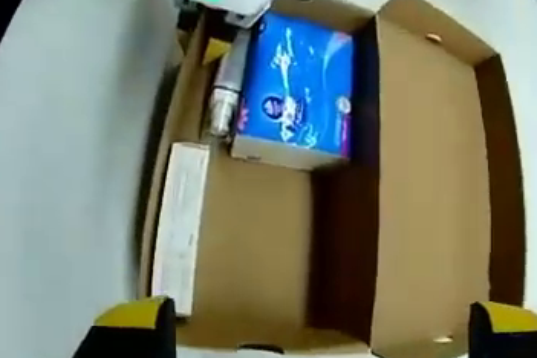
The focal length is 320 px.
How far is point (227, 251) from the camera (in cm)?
26.6
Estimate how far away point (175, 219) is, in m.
0.199
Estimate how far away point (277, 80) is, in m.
0.264
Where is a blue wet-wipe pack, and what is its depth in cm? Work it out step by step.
Position in the image: (294, 109)
Edges: (244, 83), (350, 102)
Size in the image = √((350 − 244)² + (102 − 83)²) = 108 px
Actual size ≈ 9.3 cm
Distance = focal length × actual size ÷ size in the image = 320 × 9.3 ÷ 108 = 27.6 cm
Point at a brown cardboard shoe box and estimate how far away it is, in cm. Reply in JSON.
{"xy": [363, 254], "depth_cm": 23.1}
